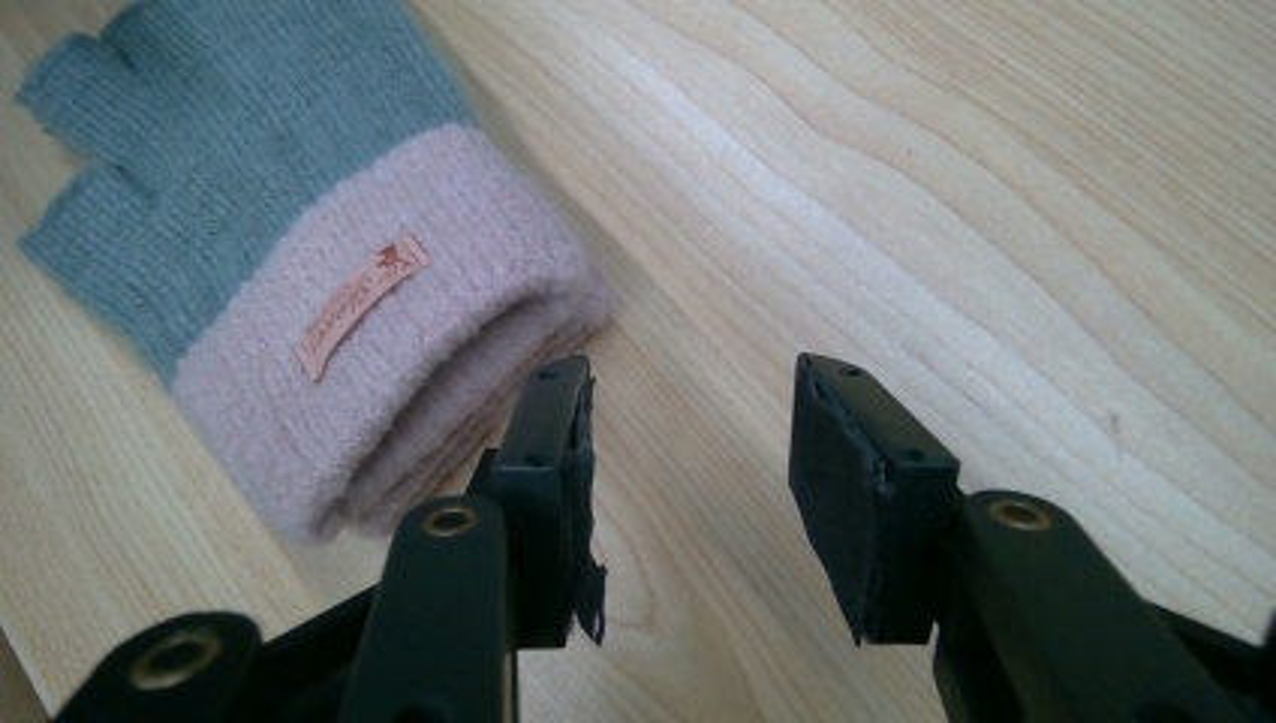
1. Determine the physical width of the pink cuff at (338, 447). (in millimetres) No need to be exact. Reply in plain English.
About 78 mm across.
2. How far away does the pink cuff at (338, 447) sit from the point where this was shot? (in millimetres) No need to be exact. Reply in plain English.
It's about 113 mm away.
